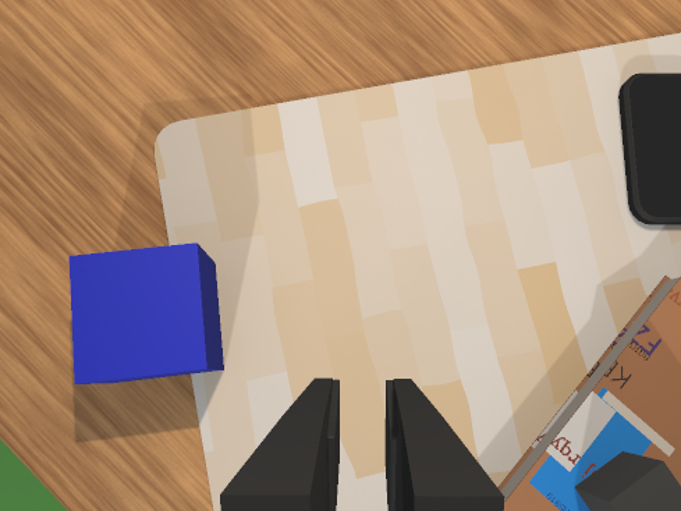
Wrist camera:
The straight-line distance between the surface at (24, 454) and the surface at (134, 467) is 43 millimeters.
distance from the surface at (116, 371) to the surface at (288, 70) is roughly 150 millimeters
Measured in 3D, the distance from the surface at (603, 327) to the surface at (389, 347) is 92 millimeters.
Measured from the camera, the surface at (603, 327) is 291 millimeters away.
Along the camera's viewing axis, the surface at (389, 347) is 287 millimeters out.
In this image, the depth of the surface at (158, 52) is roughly 308 millimeters.
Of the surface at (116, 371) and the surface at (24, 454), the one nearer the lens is the surface at (116, 371).
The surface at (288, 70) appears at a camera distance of 308 millimeters.
